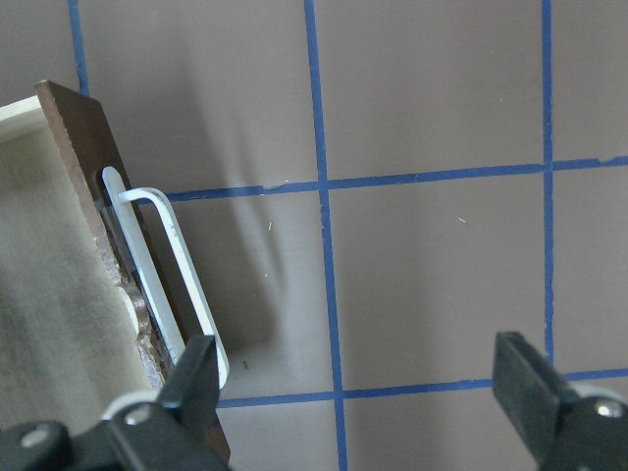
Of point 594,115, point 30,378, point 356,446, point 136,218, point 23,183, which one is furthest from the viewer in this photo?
point 356,446

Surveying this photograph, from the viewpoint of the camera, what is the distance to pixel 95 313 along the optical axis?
0.424 m

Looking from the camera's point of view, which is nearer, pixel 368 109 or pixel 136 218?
pixel 136 218

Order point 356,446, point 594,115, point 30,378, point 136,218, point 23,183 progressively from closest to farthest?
point 136,218 < point 23,183 < point 30,378 < point 594,115 < point 356,446

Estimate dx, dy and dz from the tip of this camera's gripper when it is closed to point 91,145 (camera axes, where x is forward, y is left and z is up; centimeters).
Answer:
(16.2, 17.3, 10.0)

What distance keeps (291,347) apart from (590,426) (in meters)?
0.430

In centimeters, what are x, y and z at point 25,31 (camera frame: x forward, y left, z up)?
(45.7, 29.8, 20.2)

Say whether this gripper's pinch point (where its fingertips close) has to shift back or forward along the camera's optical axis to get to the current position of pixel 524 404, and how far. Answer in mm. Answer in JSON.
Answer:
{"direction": "back", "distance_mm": 37}

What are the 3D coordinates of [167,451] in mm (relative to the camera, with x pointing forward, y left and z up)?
(85, 29, -40)

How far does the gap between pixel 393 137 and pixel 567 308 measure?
0.268 metres

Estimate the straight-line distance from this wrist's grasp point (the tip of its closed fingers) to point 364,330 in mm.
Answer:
352

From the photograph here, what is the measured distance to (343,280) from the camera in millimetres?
495

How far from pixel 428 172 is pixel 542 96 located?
138 millimetres

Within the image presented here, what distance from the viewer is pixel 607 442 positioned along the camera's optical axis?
8.8 centimetres

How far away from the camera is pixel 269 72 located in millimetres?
466

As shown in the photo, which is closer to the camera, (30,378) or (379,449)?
(30,378)

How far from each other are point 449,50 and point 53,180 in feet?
1.299

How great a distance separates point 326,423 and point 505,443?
0.679ft

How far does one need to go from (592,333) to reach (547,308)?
6.0 centimetres

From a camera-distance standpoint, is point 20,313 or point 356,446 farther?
point 356,446

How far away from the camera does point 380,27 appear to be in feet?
1.511

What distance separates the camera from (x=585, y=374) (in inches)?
20.22

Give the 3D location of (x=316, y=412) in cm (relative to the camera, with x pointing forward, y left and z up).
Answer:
(51.6, 0.6, -20.1)

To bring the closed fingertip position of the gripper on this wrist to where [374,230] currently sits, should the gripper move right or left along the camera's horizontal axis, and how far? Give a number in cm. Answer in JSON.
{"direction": "right", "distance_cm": 4.4}

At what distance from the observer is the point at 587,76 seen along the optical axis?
468 millimetres

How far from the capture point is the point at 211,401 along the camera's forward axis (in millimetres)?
137

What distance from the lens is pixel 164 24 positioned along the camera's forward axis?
1.503 ft
